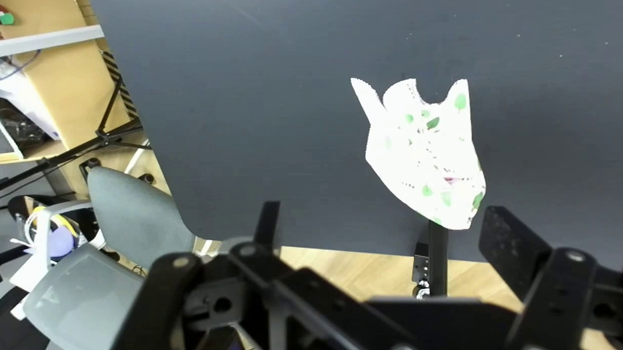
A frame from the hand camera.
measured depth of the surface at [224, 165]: 76.4 cm
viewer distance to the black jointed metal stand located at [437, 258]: 60.8 cm
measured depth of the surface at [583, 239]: 57.2 cm
